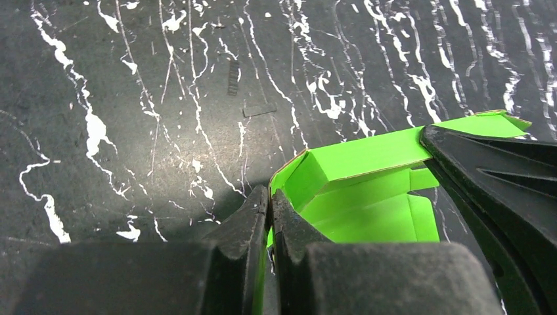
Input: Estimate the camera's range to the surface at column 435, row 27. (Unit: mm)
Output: 336 mm
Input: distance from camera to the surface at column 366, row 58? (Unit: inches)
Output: 11.2 in
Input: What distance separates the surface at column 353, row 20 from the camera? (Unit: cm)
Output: 28.6 cm
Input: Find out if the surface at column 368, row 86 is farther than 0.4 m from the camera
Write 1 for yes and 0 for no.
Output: 0
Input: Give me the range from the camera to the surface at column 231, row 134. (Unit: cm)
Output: 22.0 cm
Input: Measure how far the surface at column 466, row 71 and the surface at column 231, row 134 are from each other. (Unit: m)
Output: 0.312 m
